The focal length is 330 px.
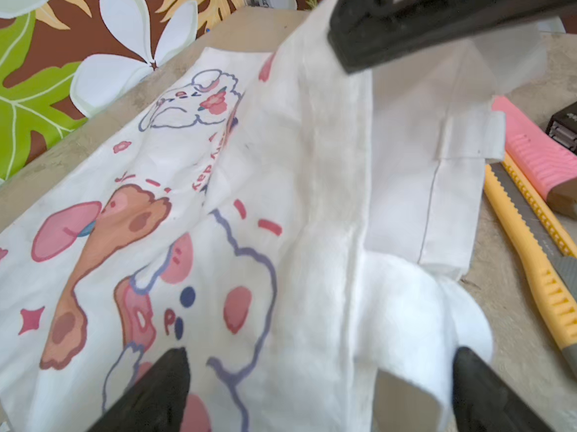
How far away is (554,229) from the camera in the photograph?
0.18 meters

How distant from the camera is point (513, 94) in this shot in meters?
0.26

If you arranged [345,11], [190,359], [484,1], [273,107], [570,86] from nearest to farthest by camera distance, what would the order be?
[484,1], [345,11], [273,107], [190,359], [570,86]

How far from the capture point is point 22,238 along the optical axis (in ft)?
1.02

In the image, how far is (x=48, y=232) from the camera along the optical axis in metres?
0.31

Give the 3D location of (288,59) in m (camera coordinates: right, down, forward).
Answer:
(0.000, -0.050, 0.109)

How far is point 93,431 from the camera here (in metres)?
0.07

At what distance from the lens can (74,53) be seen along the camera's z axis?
415mm

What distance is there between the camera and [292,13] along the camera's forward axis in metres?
0.46

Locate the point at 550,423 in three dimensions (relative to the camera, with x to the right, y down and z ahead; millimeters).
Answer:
(119, 88, 149)

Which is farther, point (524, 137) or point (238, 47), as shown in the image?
point (238, 47)

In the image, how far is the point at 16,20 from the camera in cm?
36.5

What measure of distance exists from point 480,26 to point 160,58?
523mm

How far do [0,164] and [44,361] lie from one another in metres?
0.28

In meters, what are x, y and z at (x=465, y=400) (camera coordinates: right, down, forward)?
(0.046, 0.045, 0.087)

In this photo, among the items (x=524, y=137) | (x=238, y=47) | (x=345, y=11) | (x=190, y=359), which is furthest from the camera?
(x=238, y=47)

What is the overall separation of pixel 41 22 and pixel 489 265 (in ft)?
1.62

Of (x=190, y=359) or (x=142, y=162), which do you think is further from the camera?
(x=142, y=162)

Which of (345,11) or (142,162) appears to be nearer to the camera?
(345,11)

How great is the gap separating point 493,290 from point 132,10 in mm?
513

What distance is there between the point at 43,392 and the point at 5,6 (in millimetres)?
361

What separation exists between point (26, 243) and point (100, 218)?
0.235ft

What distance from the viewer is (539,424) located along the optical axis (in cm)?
6.6
